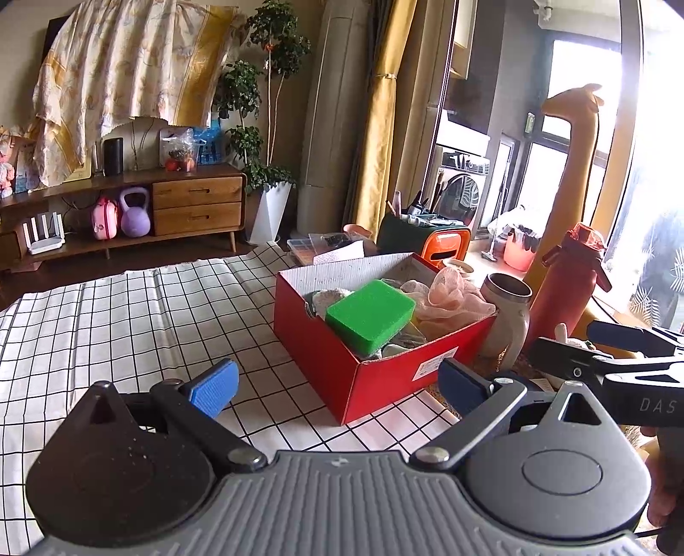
Q: The checked bench at <128, 308> to the point at <420, 272>, how far? A rough figure will do.
A: Just about 0.5 m.
Q: The checked bench at <128, 308> or the point at <534, 81>: which one is farther away from the camera?
A: The point at <534, 81>, by depth.
Q: Next, the distance between the point at <225, 171> and the point at <370, 152>. A rough figure will do.
A: Around 0.8 m.
Q: Which lies at a shorter distance from the camera: the point at <370, 152> or the point at <271, 234>?
A: Looks like the point at <370, 152>.
Q: I'd like the distance from the camera to the point at <113, 242>. A rough figure will do.
A: Close to 1.3 m.
